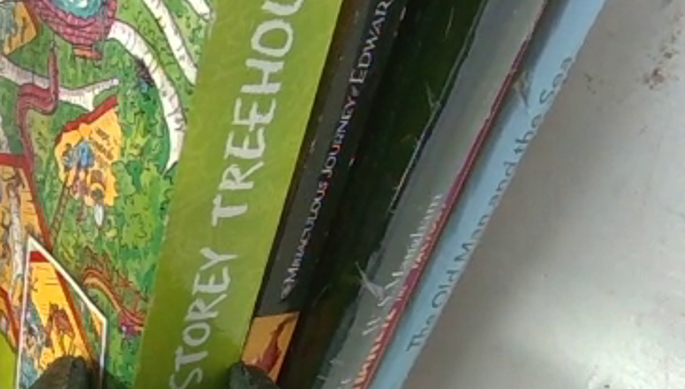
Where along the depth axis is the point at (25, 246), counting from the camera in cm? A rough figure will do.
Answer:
16
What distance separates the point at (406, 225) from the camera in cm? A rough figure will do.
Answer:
16
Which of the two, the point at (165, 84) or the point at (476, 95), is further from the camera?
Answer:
point at (476, 95)
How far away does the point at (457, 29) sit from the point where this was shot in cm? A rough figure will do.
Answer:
15
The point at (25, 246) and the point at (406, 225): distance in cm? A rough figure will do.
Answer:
7
